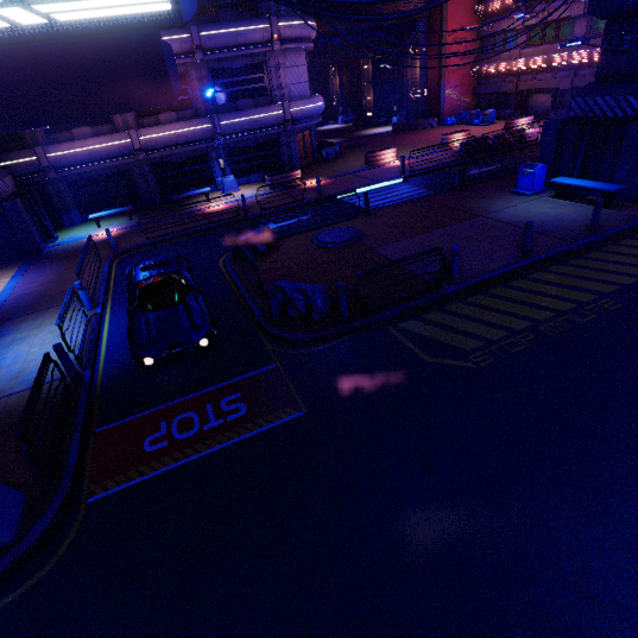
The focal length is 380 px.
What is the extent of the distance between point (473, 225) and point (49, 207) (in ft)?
79.0

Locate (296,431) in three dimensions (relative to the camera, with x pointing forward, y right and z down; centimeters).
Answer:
(746, -46, 215)

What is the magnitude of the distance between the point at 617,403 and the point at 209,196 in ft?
77.9

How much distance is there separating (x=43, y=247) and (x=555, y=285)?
22957 mm

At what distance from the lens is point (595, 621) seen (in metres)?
4.69

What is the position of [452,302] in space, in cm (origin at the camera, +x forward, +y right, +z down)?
(1064, 363, -50)

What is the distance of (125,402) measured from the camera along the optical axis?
874 cm

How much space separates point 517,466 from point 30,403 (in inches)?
336

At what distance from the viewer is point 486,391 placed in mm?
7782

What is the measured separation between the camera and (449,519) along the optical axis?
5.79 metres

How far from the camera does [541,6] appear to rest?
29174 mm

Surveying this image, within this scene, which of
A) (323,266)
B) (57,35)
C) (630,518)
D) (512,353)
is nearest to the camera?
(57,35)

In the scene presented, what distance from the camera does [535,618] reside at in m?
4.76

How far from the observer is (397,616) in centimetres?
490

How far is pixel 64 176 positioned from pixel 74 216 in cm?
241

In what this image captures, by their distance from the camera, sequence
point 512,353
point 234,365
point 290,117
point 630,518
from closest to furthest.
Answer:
point 630,518 → point 512,353 → point 234,365 → point 290,117

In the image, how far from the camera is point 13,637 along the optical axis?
509cm

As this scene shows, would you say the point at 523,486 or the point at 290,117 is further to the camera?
the point at 290,117

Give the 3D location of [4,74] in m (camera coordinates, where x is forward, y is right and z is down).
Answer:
(3.66, -3.28, -2.55)

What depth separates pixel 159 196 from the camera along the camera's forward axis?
79.7ft

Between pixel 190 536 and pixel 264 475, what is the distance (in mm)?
1427

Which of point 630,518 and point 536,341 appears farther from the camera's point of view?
point 536,341
